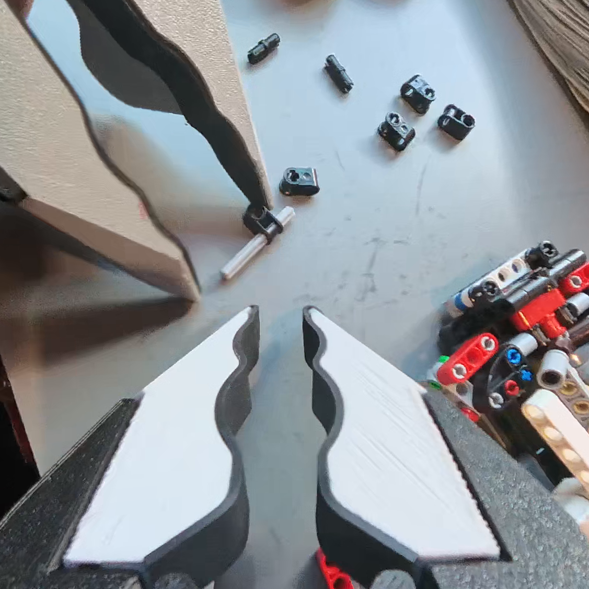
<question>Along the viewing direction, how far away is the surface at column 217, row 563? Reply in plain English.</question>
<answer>The depth at the surface at column 217, row 563 is 2.6 in.</answer>
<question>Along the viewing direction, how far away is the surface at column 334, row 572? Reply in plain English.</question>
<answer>The depth at the surface at column 334, row 572 is 5.0 in.</answer>
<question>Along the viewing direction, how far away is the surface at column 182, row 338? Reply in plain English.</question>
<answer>The depth at the surface at column 182, row 338 is 5.9 in.</answer>
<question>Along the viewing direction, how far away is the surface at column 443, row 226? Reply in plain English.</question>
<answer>The depth at the surface at column 443, row 226 is 7.5 in.</answer>
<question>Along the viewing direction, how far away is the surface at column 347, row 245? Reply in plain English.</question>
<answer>The depth at the surface at column 347, row 245 is 7.0 in.</answer>
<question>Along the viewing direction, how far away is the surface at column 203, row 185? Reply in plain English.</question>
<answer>The depth at the surface at column 203, row 185 is 6.7 in.</answer>
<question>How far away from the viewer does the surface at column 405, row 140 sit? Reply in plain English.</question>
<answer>From the viewpoint of this photo, the surface at column 405, row 140 is 7.6 in away.</answer>
